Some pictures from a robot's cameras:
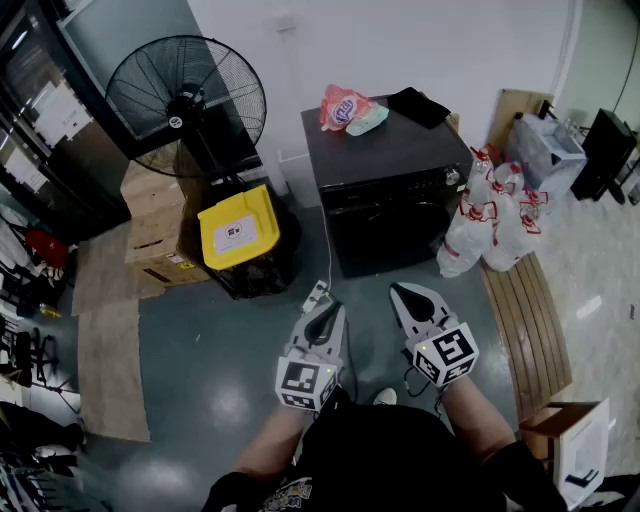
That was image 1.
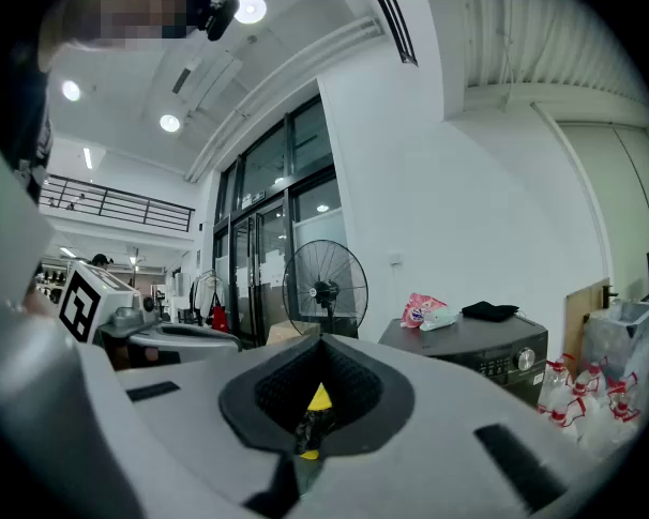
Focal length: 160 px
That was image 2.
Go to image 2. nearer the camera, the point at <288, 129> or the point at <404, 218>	The point at <404, 218>.
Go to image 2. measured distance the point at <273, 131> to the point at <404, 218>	3.3 metres.
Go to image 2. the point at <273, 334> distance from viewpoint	1.5 metres.
